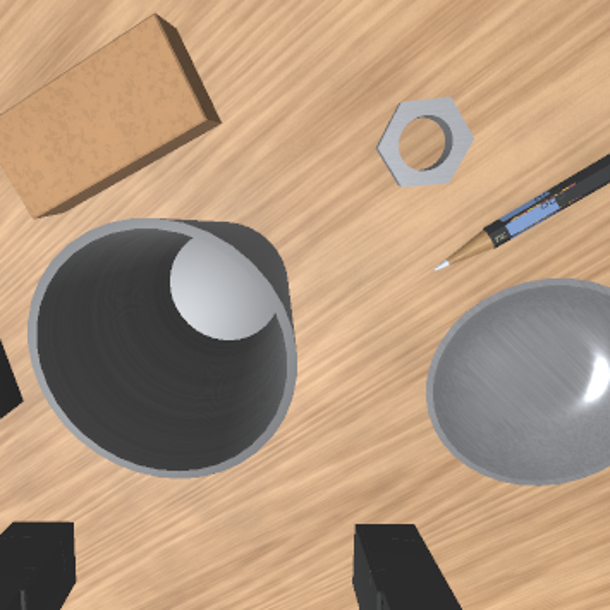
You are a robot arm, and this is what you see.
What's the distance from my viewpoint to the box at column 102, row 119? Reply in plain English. Approximately 20.6 cm.
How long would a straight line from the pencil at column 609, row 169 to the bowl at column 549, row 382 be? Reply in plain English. 9.6 cm
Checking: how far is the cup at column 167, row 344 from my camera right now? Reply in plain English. 23.0 cm.
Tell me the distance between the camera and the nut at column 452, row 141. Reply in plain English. Approximately 21.0 cm.
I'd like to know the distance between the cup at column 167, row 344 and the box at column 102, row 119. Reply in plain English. Somewhere around 9.8 cm.
